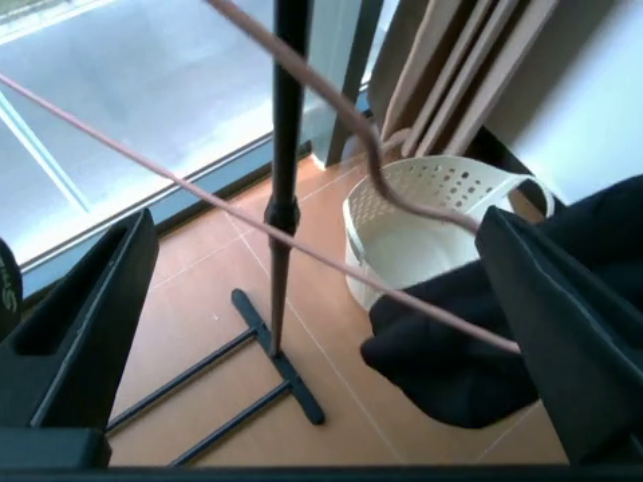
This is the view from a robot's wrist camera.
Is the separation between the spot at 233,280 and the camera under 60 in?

yes

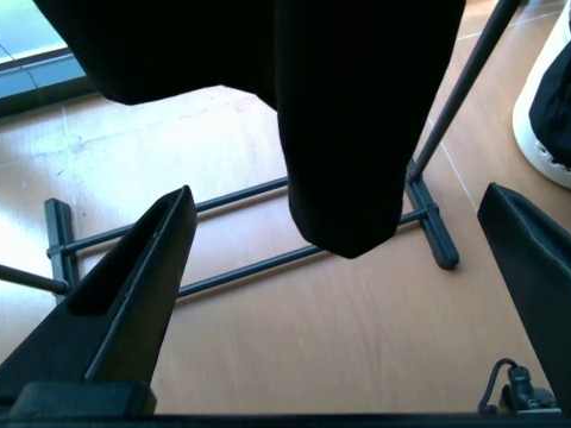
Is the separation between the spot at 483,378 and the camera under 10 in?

no

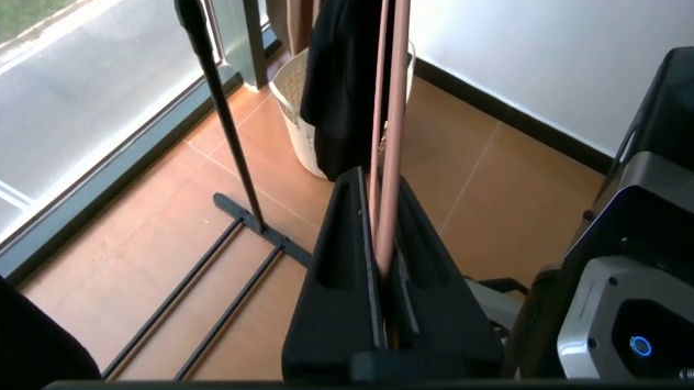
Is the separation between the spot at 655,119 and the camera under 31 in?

yes

